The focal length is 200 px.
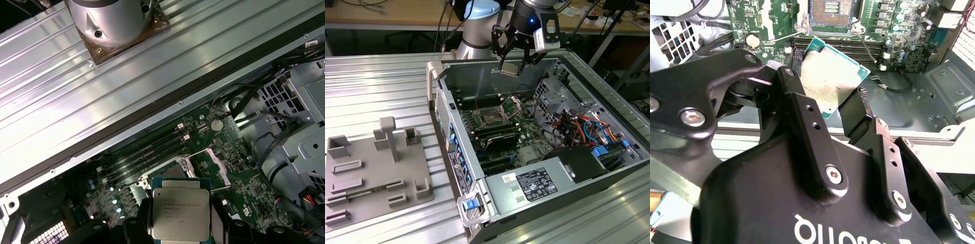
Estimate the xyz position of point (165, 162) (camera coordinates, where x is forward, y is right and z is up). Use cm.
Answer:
(33.2, 0.7, -6.0)

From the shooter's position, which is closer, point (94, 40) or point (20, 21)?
point (94, 40)

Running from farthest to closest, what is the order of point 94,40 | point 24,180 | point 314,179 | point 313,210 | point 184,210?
point 94,40 > point 314,179 > point 313,210 > point 24,180 > point 184,210

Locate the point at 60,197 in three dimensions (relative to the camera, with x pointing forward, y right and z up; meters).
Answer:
(0.281, -0.142, -0.101)

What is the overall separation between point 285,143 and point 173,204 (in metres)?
0.179

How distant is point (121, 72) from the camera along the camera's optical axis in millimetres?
375

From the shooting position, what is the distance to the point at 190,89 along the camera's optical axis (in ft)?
0.629

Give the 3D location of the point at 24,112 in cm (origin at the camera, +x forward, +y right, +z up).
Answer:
(37.7, -26.0, 2.6)

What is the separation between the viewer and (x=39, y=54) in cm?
38.6

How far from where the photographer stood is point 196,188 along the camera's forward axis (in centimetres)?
15.2

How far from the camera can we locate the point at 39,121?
37.3 cm

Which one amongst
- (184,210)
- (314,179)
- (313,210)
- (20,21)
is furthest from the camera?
(20,21)

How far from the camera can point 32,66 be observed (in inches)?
15.13

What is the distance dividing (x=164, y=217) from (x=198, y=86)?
0.391 ft

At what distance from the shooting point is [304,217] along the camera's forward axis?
0.318 m

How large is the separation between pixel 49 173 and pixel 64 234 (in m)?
0.152

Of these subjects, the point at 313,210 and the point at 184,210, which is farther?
the point at 313,210

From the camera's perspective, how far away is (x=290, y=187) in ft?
1.089

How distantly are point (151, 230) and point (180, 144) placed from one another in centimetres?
19.4

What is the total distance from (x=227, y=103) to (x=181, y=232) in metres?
0.260

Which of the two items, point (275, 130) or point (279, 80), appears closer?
point (279, 80)

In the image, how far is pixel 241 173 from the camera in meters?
0.325

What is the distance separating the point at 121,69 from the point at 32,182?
0.249 meters
